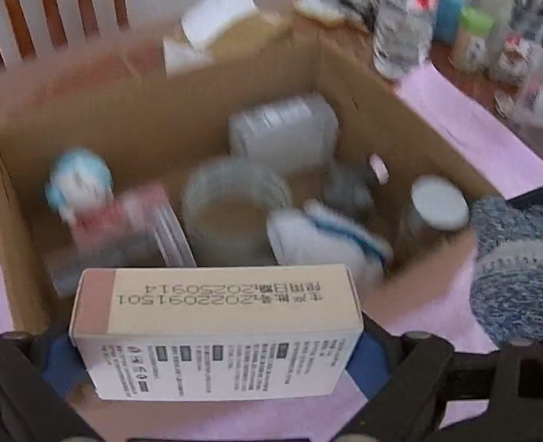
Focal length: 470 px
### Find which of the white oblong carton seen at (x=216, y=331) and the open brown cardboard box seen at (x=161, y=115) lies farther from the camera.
The open brown cardboard box is deeper.

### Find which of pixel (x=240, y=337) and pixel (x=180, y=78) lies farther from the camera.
Pixel (x=180, y=78) is deeper.

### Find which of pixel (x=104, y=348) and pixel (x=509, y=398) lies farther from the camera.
Pixel (x=104, y=348) is deeper.

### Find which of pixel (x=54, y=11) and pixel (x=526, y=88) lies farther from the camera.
Pixel (x=54, y=11) is deeper.

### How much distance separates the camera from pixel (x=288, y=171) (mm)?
Around 405 mm.

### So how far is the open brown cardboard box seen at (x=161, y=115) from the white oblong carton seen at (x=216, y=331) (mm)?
That's roughly 280 mm.

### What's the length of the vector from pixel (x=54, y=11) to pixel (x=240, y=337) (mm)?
Approximately 1076 mm.

